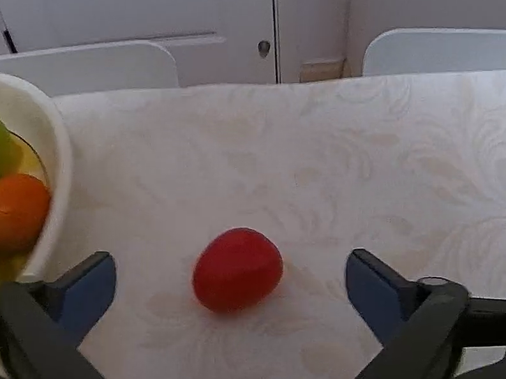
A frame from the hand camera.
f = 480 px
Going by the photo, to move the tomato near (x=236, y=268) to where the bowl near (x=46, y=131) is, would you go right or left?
left
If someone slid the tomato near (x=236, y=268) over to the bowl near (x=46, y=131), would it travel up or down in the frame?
up
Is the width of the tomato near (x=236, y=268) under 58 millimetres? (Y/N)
Y
